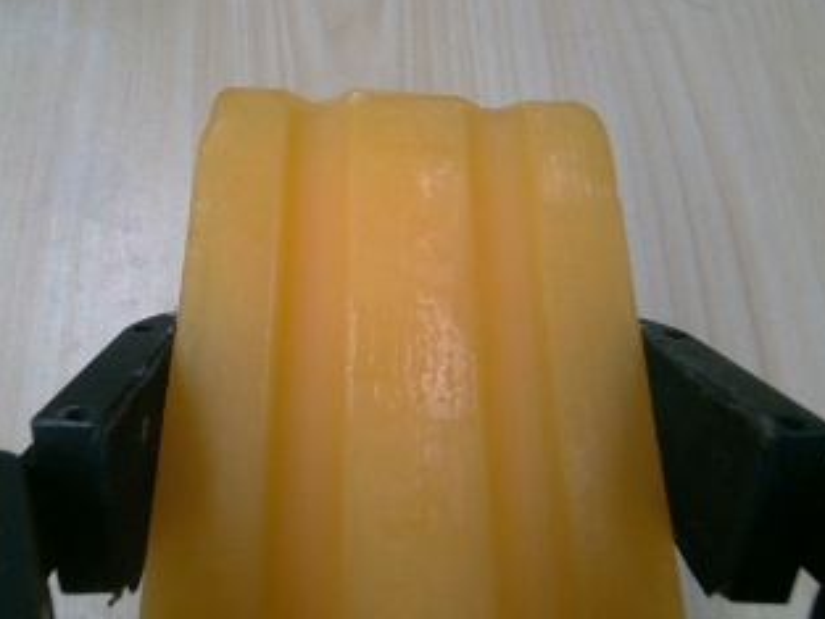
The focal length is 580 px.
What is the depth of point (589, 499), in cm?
7.4
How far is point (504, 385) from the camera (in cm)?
7.9
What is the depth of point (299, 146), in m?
0.091
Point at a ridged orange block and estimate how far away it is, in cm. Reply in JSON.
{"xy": [409, 472], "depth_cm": 7.5}
